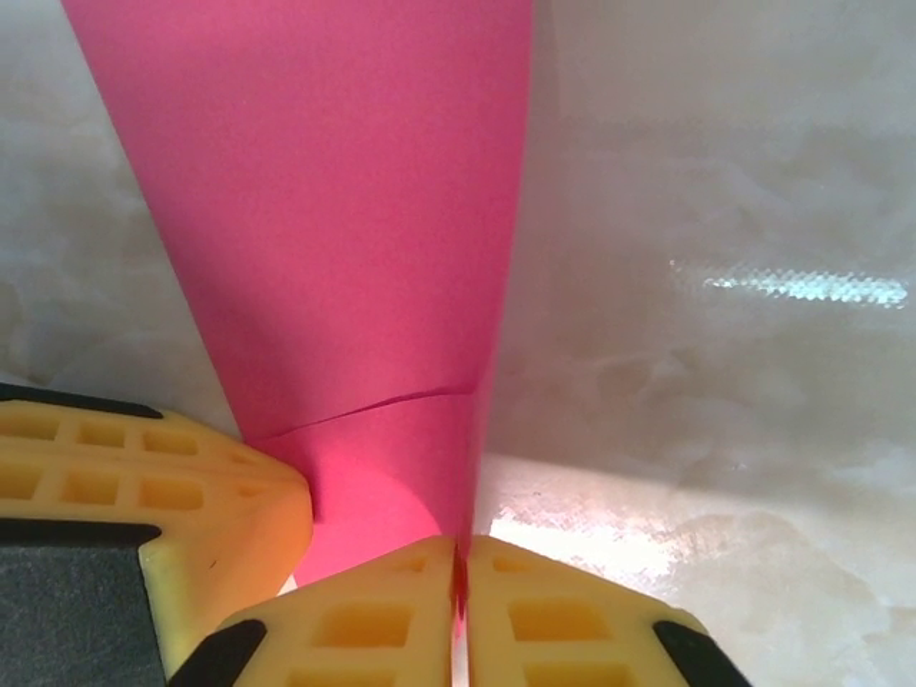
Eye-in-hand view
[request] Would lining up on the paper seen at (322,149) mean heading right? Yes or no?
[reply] No.
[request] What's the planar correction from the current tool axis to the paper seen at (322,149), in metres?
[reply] Left: 0.025 m, up: 0.061 m.
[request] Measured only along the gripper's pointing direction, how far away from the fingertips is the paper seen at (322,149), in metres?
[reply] 0.040 m.
